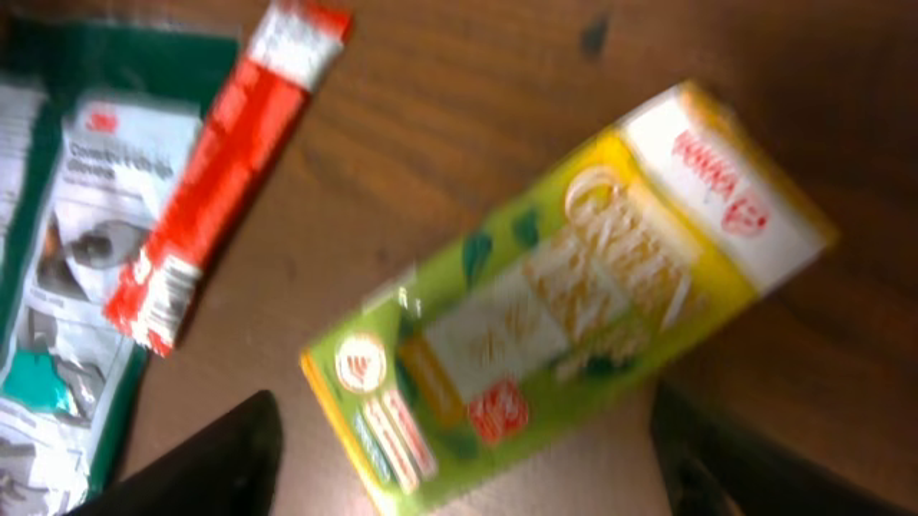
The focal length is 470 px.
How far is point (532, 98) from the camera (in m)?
0.168
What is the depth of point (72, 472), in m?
0.179
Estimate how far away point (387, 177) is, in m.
0.177
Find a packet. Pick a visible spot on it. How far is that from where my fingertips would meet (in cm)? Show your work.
Where the fingertips would meet: at (453, 426), depth ≈ 9.5 cm
Packet: at (664, 227), depth ≈ 11.7 cm
Ahead = object depth - fingertip depth = 11.7 - 9.5 = 2.2 cm
Right of the fingertips ≈ 5.3 cm
Down from the fingertips ≈ -4.2 cm
Total distance = √(ahead² + right² + down²) = √(2.2² + 5.3² + (-4.2)²) = 7.1 cm
